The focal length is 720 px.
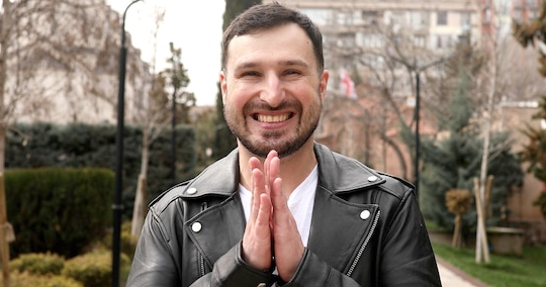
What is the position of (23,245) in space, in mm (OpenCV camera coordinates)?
(-4384, 1788, 12627)

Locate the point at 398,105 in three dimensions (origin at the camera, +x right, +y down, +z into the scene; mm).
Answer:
(6835, -2059, 38781)

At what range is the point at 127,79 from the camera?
18.2 m

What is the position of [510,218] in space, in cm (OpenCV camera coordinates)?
(903, 287, 2712)

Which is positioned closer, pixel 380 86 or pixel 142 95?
pixel 142 95

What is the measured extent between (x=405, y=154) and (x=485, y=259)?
112ft

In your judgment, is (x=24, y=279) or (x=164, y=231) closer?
(x=164, y=231)

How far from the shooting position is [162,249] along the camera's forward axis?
6.64 ft

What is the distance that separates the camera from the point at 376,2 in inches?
1573

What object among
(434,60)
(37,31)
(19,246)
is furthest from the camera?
(434,60)

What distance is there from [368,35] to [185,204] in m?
32.9

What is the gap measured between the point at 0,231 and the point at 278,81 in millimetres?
5439

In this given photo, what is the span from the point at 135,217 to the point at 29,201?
2.76 metres

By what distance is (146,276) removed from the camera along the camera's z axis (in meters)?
1.98

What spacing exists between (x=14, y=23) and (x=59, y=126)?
10.2 meters

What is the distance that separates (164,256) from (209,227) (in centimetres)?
15

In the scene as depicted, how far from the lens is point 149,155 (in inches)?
764

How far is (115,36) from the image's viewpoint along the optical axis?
14463 mm

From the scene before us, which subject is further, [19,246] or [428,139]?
[428,139]

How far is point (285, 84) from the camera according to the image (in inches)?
76.3

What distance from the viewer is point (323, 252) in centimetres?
194

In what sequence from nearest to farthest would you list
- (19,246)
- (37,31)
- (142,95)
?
(37,31)
(19,246)
(142,95)

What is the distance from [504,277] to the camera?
15.0m
